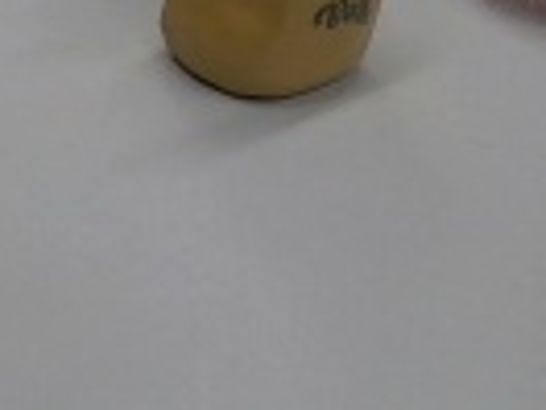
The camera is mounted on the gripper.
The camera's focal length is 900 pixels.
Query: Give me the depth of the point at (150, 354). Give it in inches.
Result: 8.7 inches
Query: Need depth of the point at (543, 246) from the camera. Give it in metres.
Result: 0.290 metres
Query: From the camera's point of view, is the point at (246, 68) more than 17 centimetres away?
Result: yes
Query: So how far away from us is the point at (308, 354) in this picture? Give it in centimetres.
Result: 23.1 centimetres
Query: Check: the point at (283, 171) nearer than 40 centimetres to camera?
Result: yes
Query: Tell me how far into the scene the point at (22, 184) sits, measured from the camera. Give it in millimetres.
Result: 276 millimetres
